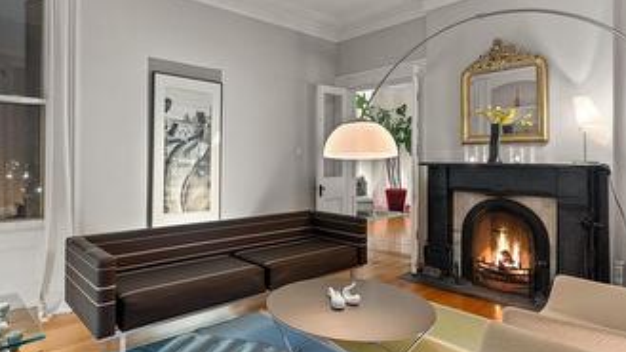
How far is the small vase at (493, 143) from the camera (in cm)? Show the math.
Edges: (495, 122), (493, 163)
Physical size ≈ 40.7 cm
Size in pixels = √((495 − 493)² + (163 − 122)²) = 41 px
Focal length ≈ 390 px
Depth = focal length × physical size / size in pixels = 390 × 40.7 / 41 = 387.1 cm
